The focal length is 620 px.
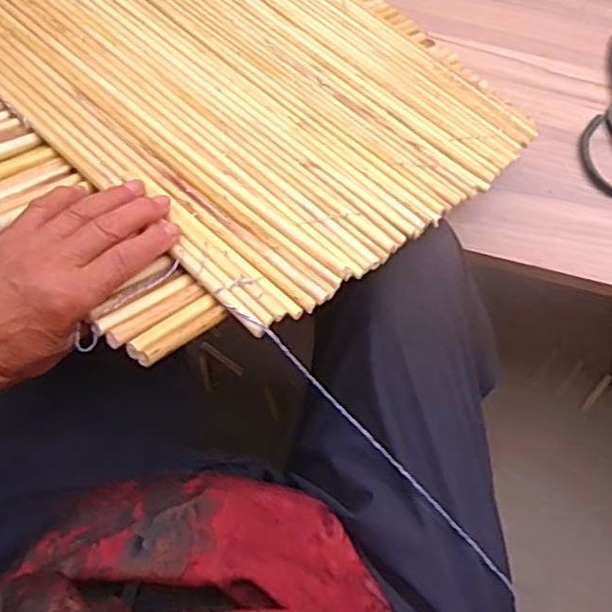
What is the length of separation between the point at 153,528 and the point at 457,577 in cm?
18.5

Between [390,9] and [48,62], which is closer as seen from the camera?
[48,62]

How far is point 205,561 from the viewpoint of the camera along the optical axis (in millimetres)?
350

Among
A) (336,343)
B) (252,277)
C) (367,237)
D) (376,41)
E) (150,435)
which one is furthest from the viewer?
(150,435)

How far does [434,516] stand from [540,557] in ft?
1.56

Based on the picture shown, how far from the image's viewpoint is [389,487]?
419 mm

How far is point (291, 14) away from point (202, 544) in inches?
17.35

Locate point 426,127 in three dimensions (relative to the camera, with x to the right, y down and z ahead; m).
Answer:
(0.102, -0.153, 0.507)

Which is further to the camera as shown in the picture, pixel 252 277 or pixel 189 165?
pixel 189 165

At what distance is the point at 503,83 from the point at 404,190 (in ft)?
0.87

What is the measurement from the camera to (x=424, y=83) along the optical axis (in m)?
0.54

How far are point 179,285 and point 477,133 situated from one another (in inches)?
11.86

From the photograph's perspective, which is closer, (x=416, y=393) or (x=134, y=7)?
(x=416, y=393)

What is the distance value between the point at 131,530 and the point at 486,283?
607 millimetres

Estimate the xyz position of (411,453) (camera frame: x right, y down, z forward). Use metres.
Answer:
(0.067, 0.090, 0.430)

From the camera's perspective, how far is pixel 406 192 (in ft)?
1.48

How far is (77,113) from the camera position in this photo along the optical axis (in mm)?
420

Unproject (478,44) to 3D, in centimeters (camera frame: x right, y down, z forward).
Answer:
(18.4, -28.2, 63.0)

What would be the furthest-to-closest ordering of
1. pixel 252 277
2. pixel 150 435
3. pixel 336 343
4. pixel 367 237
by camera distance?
1. pixel 150 435
2. pixel 336 343
3. pixel 367 237
4. pixel 252 277

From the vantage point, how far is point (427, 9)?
0.63 metres

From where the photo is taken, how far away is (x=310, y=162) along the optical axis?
446 mm

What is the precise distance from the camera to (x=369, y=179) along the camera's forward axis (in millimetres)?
450

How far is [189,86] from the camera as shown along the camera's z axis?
18.19 inches
